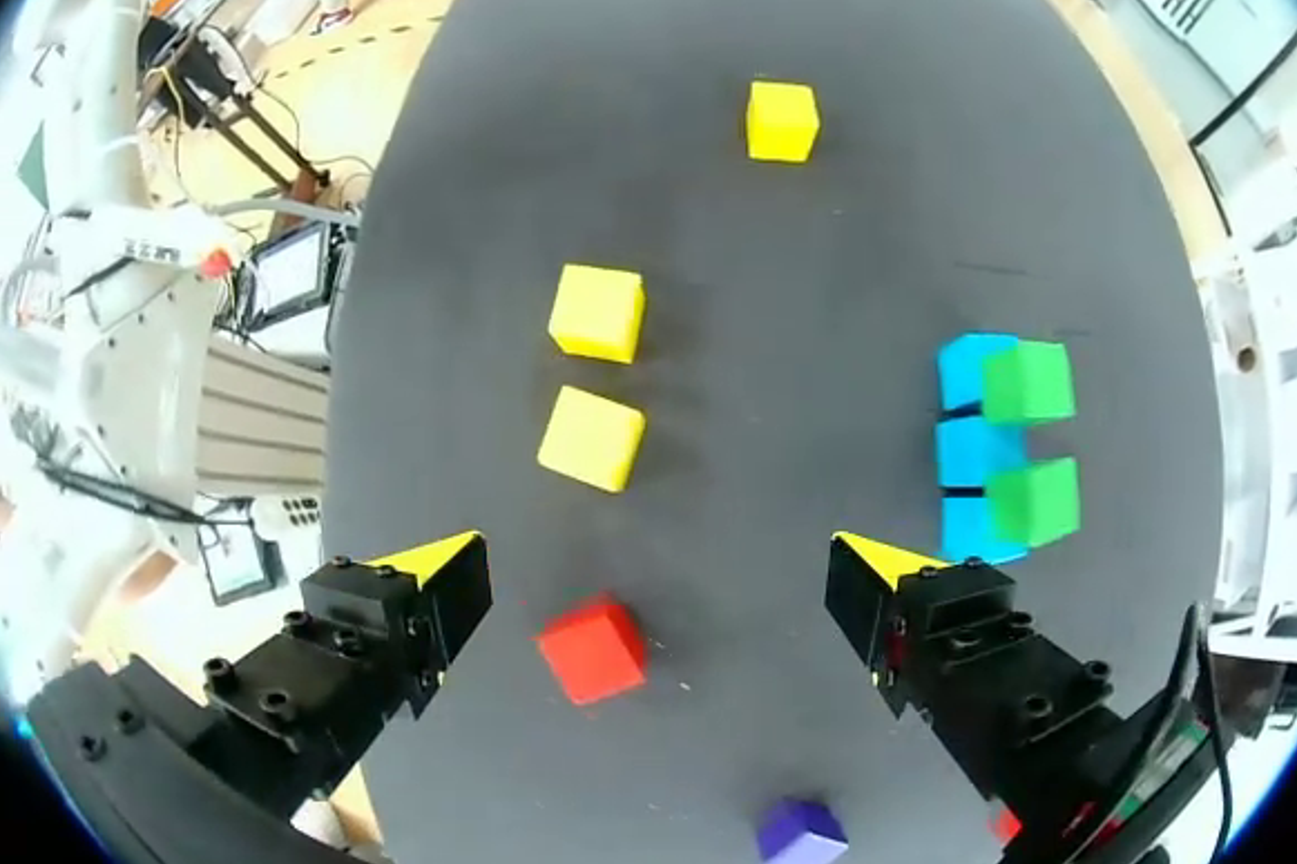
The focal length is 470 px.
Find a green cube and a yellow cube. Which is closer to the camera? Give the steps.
Green cube: at (1034, 503), depth ≈ 13.1 cm
Yellow cube: at (594, 434), depth ≈ 16.4 cm
Comparison: 13.1 < 16.4
Answer: green cube
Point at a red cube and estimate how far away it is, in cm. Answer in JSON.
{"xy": [594, 648], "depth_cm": 14.7}
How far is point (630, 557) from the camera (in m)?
0.18
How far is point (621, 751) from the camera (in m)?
0.16
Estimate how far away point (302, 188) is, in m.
1.05
